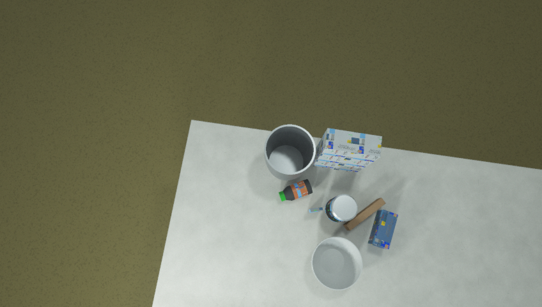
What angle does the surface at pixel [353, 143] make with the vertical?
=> 90 deg
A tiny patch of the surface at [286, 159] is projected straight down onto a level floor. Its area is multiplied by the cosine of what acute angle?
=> 0 deg
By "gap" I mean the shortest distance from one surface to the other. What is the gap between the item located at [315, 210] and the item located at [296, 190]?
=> 43 mm
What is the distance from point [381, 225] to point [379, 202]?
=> 70 mm
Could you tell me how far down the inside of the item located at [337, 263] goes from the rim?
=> 69 mm
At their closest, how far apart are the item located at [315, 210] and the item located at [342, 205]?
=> 16 mm
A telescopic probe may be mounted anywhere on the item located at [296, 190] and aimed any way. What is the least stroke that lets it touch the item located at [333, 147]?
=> 50 mm
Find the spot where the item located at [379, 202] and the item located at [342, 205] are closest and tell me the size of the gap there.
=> 9 mm
